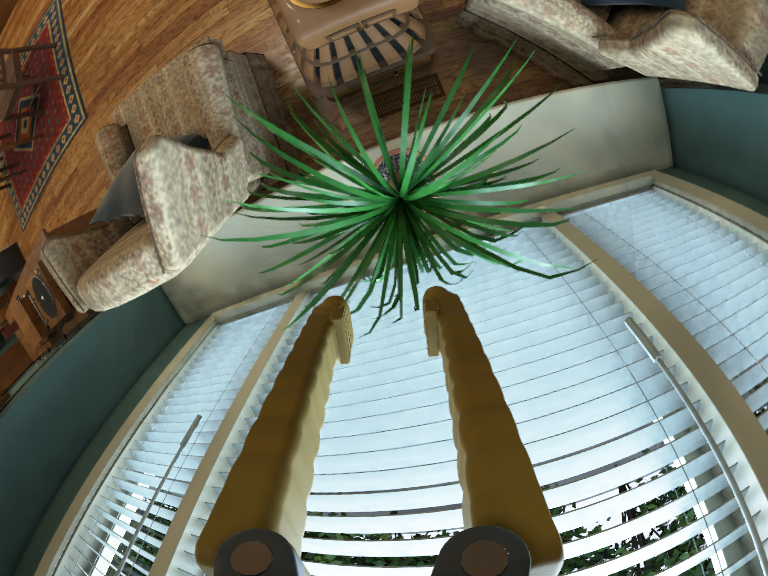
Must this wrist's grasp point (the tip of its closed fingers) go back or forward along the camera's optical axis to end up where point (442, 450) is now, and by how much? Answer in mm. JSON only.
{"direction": "forward", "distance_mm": 211}

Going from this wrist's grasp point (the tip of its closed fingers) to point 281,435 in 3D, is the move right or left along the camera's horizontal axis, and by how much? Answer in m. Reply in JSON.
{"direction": "left", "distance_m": 0.035}

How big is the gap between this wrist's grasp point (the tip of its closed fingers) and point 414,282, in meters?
0.377

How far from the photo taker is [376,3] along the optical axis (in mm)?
595

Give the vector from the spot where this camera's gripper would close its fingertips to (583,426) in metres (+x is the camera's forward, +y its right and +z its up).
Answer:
(0.121, 0.272, -0.167)

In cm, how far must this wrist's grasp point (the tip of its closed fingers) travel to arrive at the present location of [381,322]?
58.5

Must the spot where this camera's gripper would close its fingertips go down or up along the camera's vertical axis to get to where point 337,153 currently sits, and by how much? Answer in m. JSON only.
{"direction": "up", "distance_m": 0.298}

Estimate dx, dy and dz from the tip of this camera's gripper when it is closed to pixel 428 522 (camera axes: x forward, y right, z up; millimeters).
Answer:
(116, 57, -292)

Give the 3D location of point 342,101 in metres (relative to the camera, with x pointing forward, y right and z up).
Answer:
(1.337, -0.197, 0.885)

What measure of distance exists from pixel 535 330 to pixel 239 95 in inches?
49.48

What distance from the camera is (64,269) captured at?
74.1cm

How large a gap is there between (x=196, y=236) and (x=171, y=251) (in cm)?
9.7

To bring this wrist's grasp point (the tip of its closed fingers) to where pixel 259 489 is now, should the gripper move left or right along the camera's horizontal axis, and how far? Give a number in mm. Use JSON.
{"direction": "left", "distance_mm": 35}

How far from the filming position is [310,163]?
1501 millimetres

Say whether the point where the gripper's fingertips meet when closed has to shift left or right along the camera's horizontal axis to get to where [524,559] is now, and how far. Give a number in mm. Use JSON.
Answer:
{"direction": "right", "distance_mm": 23}

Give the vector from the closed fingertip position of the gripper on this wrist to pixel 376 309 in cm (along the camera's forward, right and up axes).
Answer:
(65.6, -2.3, -3.6)

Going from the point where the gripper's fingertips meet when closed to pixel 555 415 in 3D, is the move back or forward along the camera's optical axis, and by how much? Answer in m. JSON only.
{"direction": "forward", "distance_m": 0.162}

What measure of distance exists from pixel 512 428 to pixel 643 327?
564 mm

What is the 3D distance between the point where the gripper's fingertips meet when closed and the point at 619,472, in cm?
36.4

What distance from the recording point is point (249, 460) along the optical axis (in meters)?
0.080
